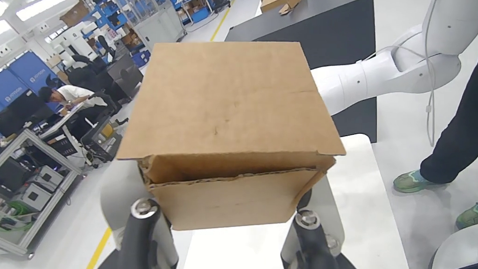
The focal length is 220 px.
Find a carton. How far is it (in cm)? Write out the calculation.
Pixel: (226, 125)
Opposite edges: (123, 138), (337, 132)
Span in pixels = sqrt((337 - 123)**2 + (138 - 132)**2) = 214 px
Real span ~ 8.3 cm
Depth = focal length * real span / span in pixels = 220 * 8.3 / 214 = 8.5 cm
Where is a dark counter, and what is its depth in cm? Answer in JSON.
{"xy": [323, 25], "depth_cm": 97.8}
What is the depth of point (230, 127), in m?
0.085
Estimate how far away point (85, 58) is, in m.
3.820
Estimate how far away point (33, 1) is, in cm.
587.4
